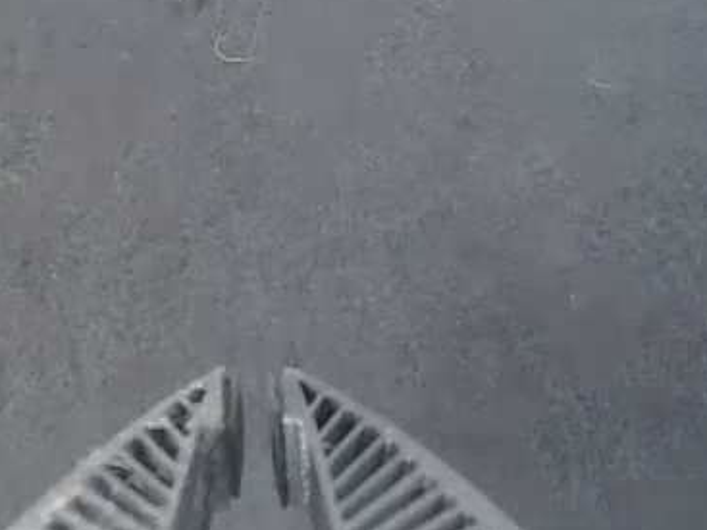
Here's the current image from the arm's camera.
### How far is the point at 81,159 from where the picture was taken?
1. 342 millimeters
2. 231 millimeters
2

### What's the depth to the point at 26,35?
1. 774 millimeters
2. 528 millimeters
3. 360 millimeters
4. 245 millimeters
4

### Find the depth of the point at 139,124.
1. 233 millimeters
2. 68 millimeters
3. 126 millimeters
1

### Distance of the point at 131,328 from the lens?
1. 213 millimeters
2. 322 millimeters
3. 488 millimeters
1

